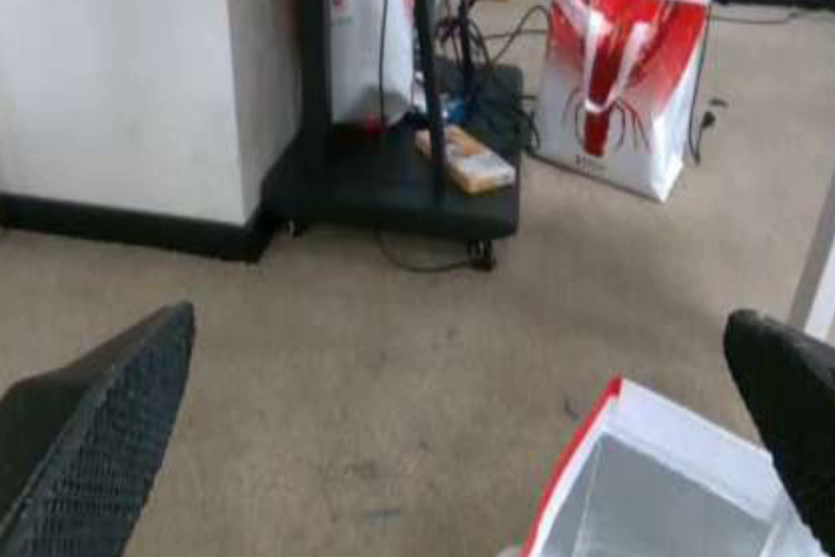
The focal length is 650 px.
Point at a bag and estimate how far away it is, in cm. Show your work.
Position in the image: (623, 48)
Opposite edges: (545, 61), (694, 86)
Size in the image = √((694 - 545)² + (86 - 61)²) = 151 px
Physical size ≈ 27.8 cm
Depth = focal length · physical size / size in the image = 650 · 27.8 / 151 = 119.7 cm
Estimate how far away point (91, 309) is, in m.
0.914
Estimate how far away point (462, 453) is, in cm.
73.7
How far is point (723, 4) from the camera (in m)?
2.588
